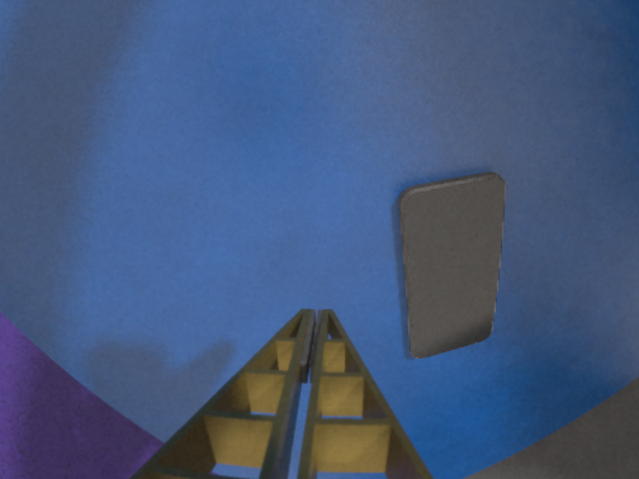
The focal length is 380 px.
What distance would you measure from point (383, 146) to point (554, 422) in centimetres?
45.1

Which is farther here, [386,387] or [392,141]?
[386,387]

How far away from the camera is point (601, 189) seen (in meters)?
0.229

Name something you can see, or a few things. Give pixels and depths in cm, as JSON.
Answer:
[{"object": "phone", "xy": [451, 260], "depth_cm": 23.3}]

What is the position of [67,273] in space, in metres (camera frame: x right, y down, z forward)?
(-0.166, 0.019, 0.214)

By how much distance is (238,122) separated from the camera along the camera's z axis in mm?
186

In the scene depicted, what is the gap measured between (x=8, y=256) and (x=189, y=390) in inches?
6.80

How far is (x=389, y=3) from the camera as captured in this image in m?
0.163

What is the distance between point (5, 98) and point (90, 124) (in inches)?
2.41

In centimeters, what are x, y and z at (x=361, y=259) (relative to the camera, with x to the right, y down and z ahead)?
(2.6, 1.2, 23.5)

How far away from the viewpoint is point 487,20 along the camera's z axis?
169mm

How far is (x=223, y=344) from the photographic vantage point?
0.842ft

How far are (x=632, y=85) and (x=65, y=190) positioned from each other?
0.372 metres

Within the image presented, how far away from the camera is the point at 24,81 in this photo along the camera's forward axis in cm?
15.4

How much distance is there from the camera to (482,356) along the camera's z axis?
300mm

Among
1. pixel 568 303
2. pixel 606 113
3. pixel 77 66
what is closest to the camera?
pixel 77 66

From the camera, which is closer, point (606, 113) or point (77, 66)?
point (77, 66)

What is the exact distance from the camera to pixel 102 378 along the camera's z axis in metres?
0.262
